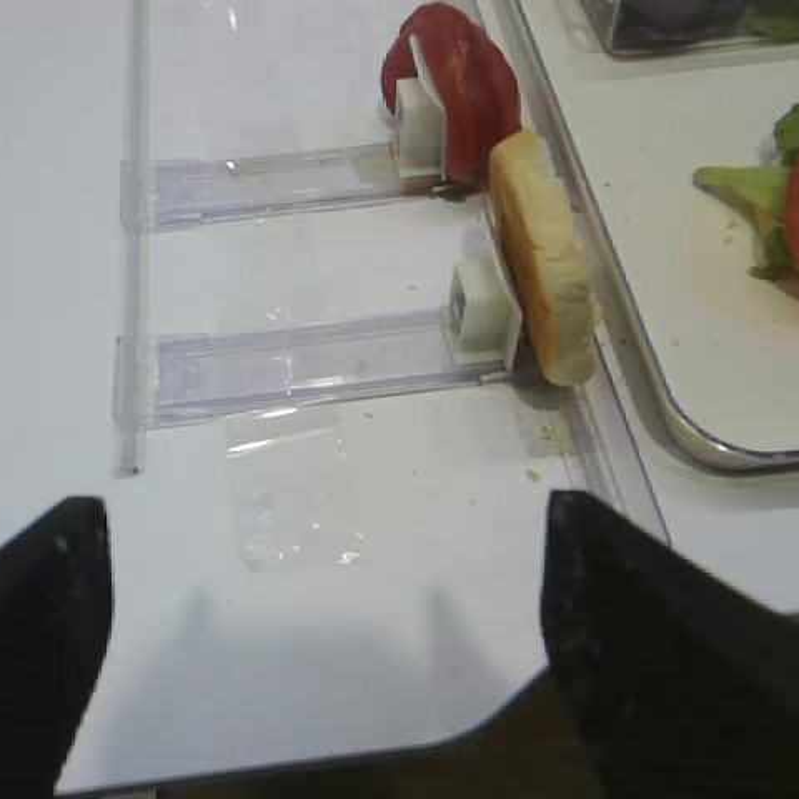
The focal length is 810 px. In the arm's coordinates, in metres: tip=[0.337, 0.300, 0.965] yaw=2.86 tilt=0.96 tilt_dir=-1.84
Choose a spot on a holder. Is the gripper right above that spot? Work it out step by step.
Holder: pixel (270, 173)
Going straight down, the gripper lands at: (332, 708)
Error right in the image ≈ -0.021 m
Error up in the image ≈ 0.197 m
Image right, in the arm's axes = (cos(yaw), sin(yaw)) = (cos(2.86), sin(2.86)) = (-0.961, 0.278)
Image up, in the arm's axes = (-sin(yaw), cos(yaw)) = (-0.278, -0.961)
Move = error right * image right + error up * image up = -0.021 * (-0.961, 0.278) + 0.197 * (-0.278, -0.961) = (-0.035, -0.195) m
New position = tip + move = (0.337, 0.300) + (-0.035, -0.195) = (0.302, 0.105) m
Length of the move = sqrt((-0.035)^2 + (-0.195)^2) = 0.198 m
Lined up (within 0.02 m)? 0.198 >= 0.02, so no
